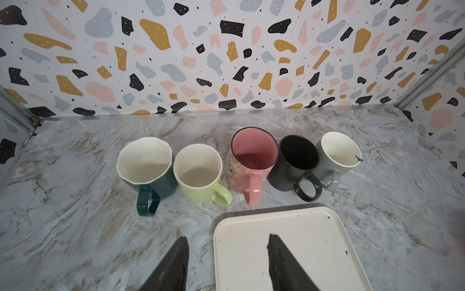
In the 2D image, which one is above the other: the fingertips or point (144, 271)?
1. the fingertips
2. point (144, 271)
1. the fingertips
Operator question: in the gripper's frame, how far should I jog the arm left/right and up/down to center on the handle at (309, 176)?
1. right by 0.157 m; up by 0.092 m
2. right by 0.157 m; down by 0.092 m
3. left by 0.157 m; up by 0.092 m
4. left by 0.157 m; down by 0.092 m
2. right by 0.157 m; down by 0.092 m
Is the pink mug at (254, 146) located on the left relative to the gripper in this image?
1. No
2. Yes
1. No
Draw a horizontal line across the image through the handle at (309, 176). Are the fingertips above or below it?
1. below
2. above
1. below
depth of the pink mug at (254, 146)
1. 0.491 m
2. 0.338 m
2. 0.338 m
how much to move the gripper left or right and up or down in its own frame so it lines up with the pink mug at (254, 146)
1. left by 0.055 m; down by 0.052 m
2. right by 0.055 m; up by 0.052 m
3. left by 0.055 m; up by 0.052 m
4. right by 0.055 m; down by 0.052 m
4. right by 0.055 m; down by 0.052 m
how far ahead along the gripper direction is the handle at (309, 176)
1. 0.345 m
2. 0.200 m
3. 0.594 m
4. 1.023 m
2. 0.200 m
